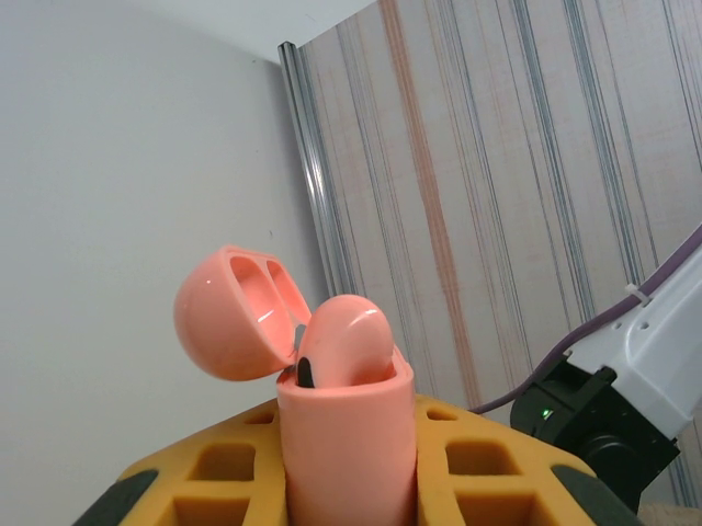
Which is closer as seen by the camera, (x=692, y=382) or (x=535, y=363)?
(x=692, y=382)

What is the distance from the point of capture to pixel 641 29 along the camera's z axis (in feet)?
2.036

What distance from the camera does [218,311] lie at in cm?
6.1

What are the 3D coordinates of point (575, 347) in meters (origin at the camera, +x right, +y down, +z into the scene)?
(0.163, 0.062, 0.302)

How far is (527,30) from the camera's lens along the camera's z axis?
707mm

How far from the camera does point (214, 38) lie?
2.868 ft

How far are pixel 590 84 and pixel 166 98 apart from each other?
0.710 meters

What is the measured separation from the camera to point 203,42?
847 millimetres

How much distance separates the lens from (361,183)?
3.017 feet

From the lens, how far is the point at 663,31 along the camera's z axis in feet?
1.991

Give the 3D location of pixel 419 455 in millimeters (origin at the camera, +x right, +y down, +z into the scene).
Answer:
(11, 29, 64)

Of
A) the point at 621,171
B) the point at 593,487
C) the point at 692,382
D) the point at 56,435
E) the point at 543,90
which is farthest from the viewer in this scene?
the point at 543,90

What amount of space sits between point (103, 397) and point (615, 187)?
2.696ft

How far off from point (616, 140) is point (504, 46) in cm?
24.8

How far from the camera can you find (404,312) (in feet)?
2.920

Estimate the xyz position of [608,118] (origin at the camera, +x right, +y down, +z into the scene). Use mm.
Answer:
(404, -219, 654)

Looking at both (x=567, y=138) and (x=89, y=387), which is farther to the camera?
(x=567, y=138)

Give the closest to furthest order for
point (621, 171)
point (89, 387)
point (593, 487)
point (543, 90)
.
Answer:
point (593, 487) < point (89, 387) < point (621, 171) < point (543, 90)

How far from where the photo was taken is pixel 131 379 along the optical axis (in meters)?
0.630

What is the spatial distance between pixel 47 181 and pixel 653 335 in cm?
69.7

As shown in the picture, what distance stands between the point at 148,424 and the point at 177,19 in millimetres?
726

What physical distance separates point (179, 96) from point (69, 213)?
30.6 centimetres
